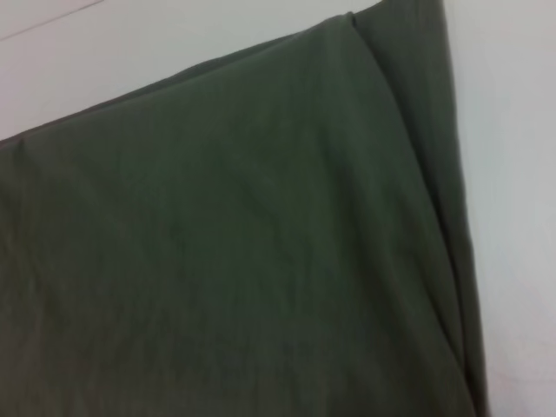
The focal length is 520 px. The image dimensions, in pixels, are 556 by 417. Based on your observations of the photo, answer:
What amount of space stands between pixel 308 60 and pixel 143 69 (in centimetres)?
12.6

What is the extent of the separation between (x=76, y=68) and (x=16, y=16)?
0.12 meters

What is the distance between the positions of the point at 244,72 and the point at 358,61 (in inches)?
2.69

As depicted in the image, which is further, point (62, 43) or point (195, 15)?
point (62, 43)

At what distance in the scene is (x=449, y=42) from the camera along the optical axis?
0.26m

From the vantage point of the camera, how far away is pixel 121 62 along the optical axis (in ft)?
1.19

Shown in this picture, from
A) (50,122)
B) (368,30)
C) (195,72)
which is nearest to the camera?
(368,30)

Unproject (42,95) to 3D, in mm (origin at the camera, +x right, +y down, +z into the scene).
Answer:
(-179, -85, 396)

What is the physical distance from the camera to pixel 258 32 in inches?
12.17

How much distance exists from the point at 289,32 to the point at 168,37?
95 mm

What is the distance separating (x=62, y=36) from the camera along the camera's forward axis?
1.341 feet

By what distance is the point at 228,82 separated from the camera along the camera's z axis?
11.93 inches

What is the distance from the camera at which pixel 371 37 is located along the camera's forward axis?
27.2 centimetres

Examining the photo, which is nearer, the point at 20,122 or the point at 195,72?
the point at 195,72

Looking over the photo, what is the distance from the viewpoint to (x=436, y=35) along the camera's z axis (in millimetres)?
256

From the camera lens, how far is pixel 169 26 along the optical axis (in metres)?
0.35

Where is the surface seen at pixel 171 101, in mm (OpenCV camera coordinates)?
(-68, -66, 321)
